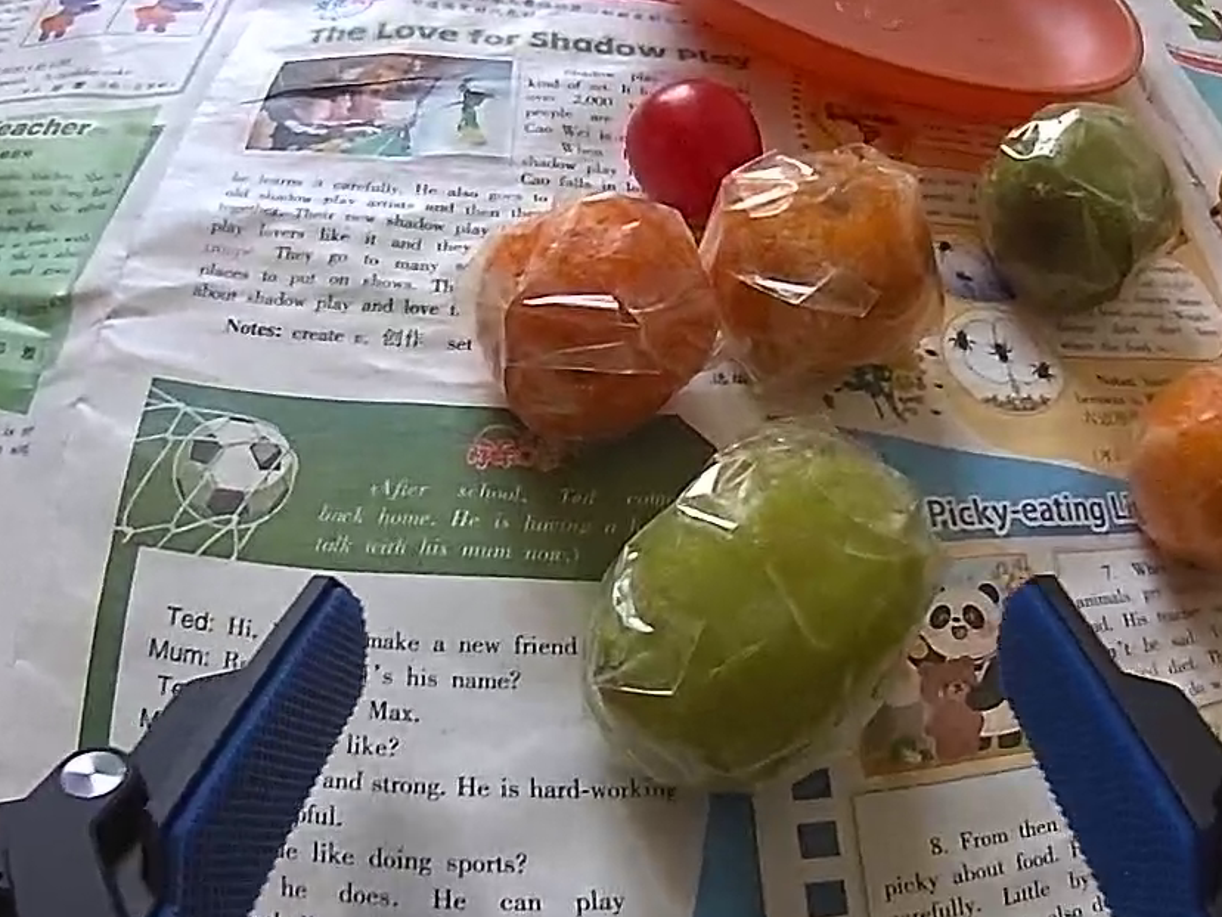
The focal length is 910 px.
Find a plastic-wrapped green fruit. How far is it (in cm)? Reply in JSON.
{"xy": [754, 612], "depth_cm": 10.4}
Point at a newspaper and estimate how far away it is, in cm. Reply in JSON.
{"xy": [16, 312], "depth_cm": 14.9}
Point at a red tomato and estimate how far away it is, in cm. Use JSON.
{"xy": [689, 138], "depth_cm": 17.7}
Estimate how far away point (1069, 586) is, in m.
0.152
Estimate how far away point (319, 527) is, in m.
0.138
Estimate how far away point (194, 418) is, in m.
0.144
